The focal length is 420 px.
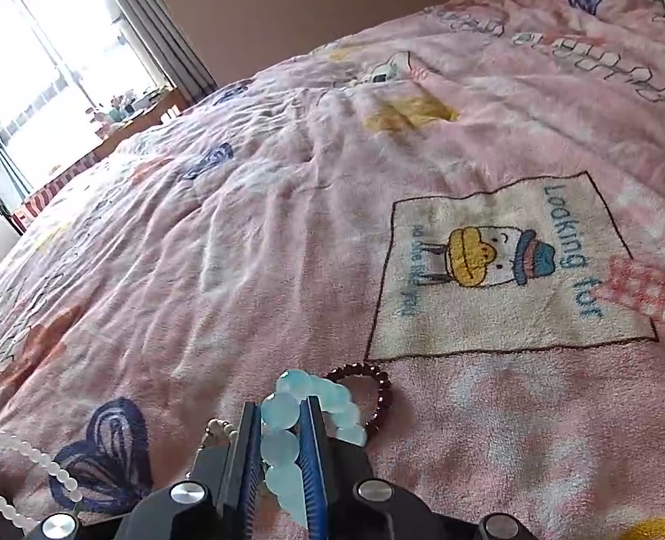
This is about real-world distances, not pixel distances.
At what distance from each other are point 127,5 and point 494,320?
258.6cm

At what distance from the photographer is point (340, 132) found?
558 millimetres

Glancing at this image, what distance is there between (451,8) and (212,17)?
1.134 m

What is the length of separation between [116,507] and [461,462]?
0.236 m

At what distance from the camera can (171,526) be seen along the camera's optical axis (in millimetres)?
62

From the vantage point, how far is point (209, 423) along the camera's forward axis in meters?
0.262

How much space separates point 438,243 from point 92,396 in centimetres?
33.4

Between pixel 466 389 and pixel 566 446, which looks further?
pixel 466 389

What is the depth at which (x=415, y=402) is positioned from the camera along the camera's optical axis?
21.9 cm

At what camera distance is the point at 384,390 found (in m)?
0.230

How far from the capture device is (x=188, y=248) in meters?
0.481

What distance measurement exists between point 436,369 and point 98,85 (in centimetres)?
294.6

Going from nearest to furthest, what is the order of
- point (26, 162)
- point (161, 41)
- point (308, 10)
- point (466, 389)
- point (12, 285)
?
point (466, 389) < point (12, 285) < point (308, 10) < point (161, 41) < point (26, 162)

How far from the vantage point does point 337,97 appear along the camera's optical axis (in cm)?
69.0

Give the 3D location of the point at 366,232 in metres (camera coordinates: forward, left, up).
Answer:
(0.359, -0.029, 0.032)

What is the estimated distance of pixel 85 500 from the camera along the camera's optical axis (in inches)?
9.57

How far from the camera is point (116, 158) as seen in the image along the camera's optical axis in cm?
120.4

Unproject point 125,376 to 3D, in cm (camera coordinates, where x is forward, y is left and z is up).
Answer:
(33.1, 18.4, -9.4)

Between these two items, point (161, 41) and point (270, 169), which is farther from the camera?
point (161, 41)

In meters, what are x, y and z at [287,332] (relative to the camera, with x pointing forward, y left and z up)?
(0.295, 0.032, -0.044)

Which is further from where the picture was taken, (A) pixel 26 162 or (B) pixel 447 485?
(A) pixel 26 162

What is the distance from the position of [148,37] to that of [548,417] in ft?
8.587

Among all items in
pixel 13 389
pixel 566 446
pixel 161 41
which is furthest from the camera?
pixel 161 41
